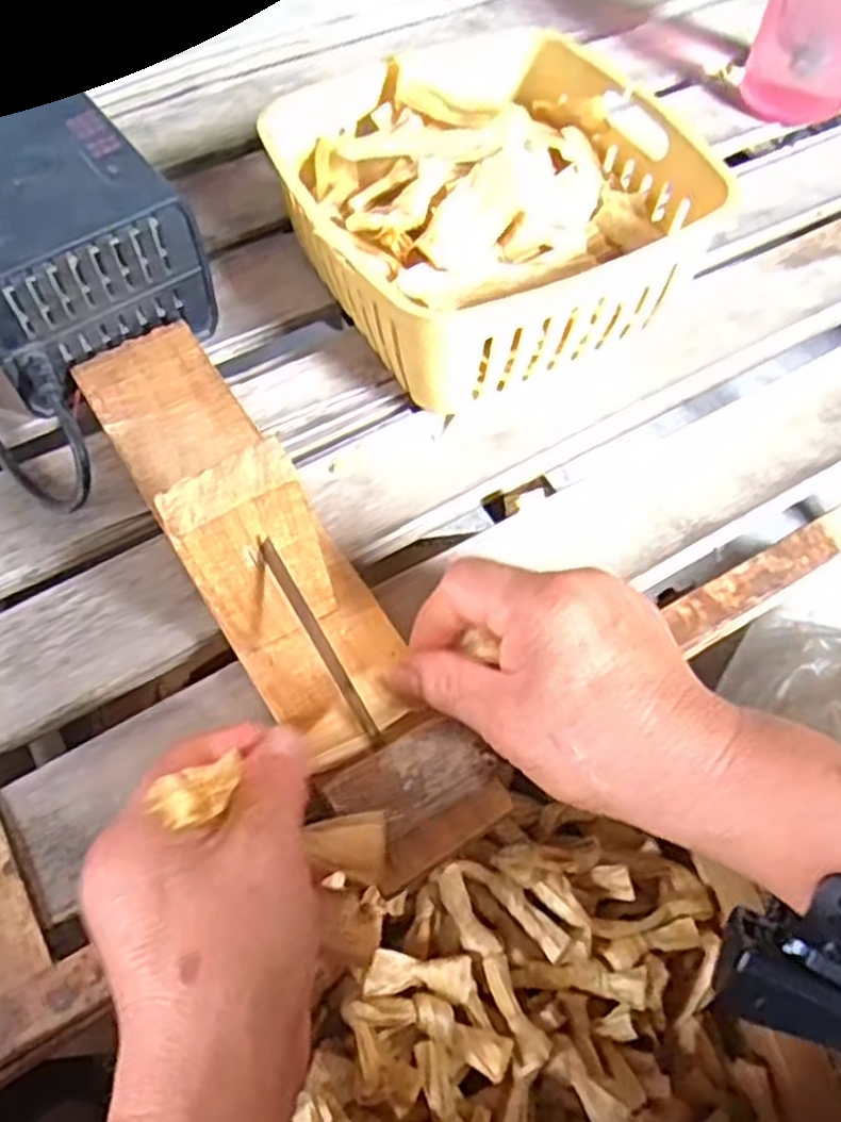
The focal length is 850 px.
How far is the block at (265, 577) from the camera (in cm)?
31.5
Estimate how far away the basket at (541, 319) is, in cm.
43.8
